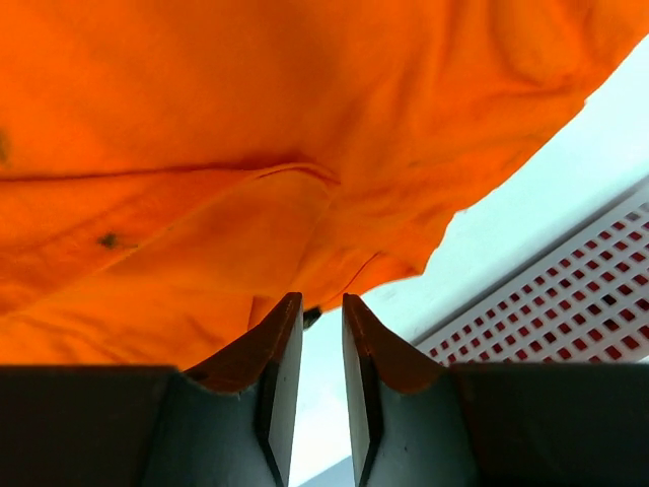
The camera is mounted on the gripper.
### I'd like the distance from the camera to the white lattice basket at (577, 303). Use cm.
It's 25.5 centimetres away.

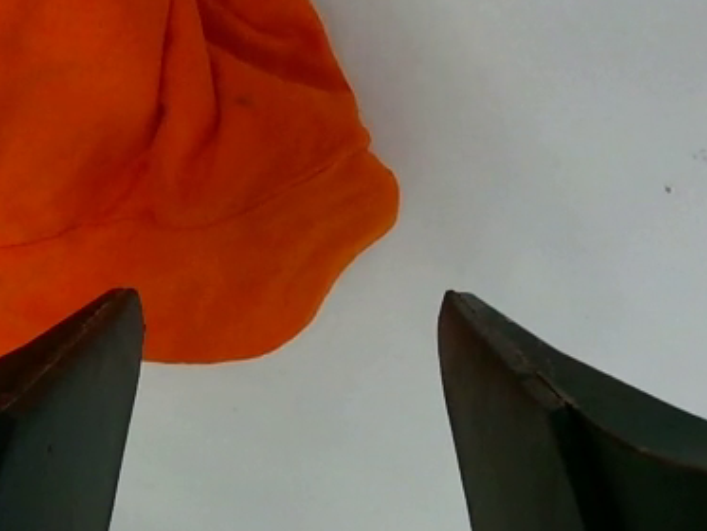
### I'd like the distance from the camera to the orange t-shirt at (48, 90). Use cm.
It's 17.1 centimetres away.

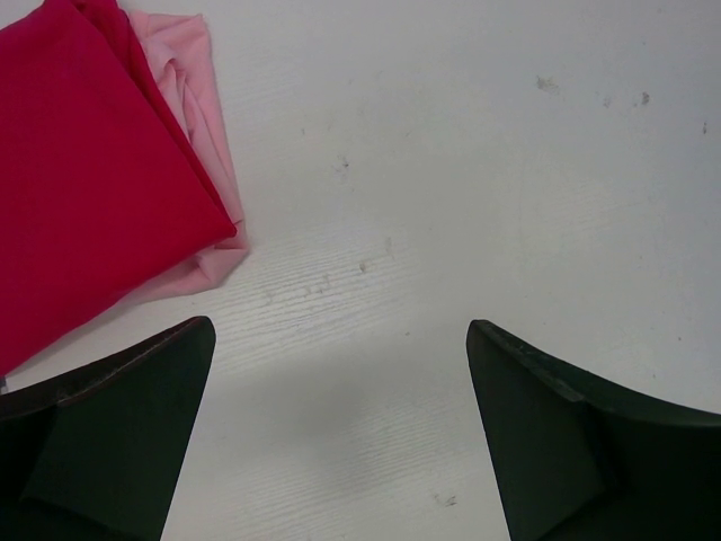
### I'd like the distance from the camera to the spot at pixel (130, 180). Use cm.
It's 29.4 centimetres away.

